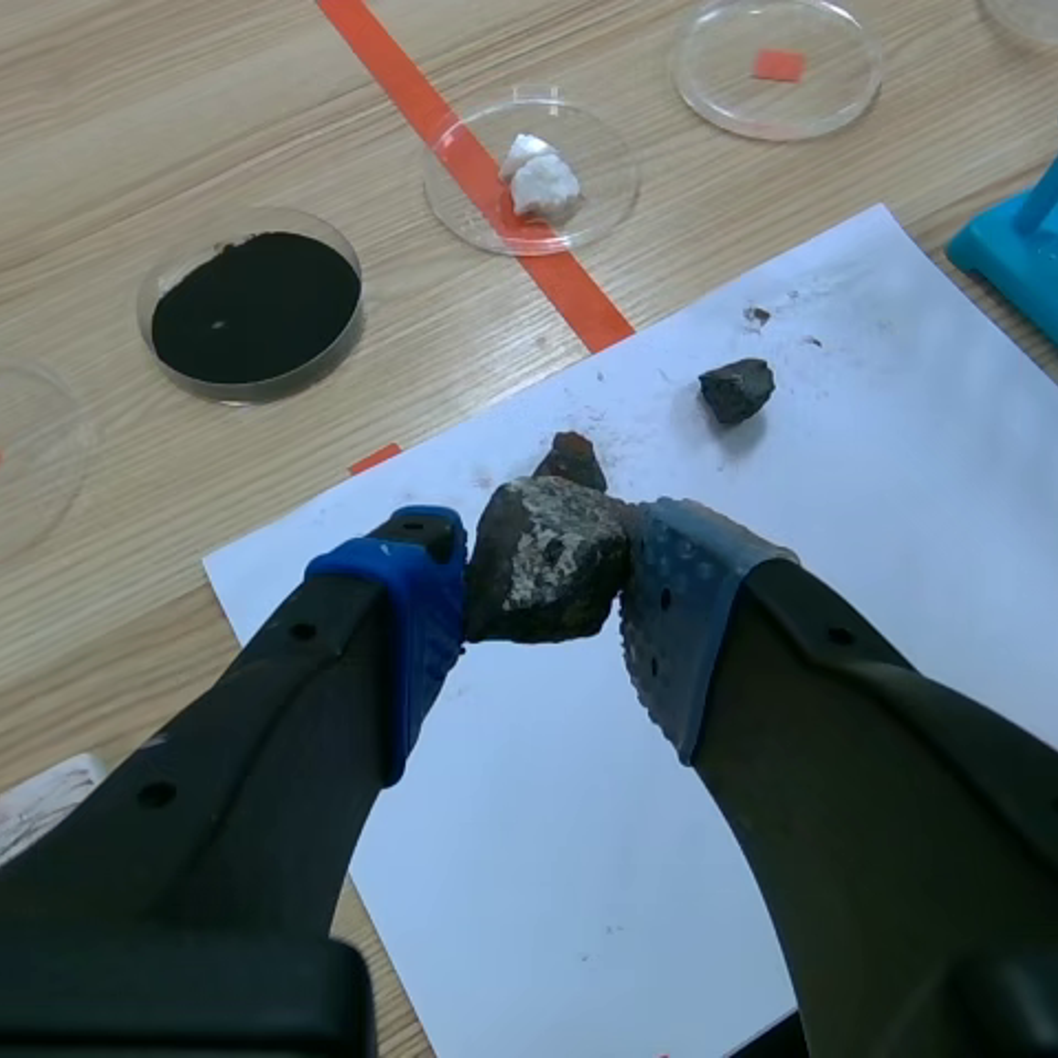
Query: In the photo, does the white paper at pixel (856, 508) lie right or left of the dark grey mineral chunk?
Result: right
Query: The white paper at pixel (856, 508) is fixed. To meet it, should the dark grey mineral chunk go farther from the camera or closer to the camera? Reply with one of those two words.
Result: farther
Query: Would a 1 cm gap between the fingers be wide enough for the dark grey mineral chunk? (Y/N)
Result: N
